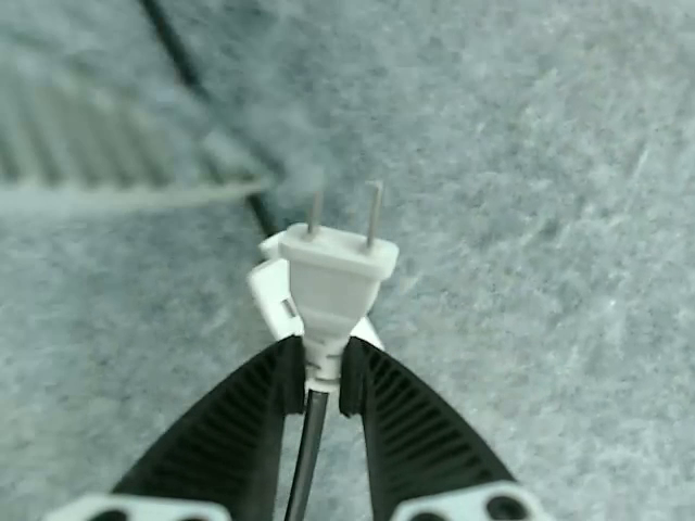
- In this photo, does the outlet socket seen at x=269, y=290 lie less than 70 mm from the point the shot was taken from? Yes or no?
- no
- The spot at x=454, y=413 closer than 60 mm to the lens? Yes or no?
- no
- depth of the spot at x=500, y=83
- approx. 187 mm
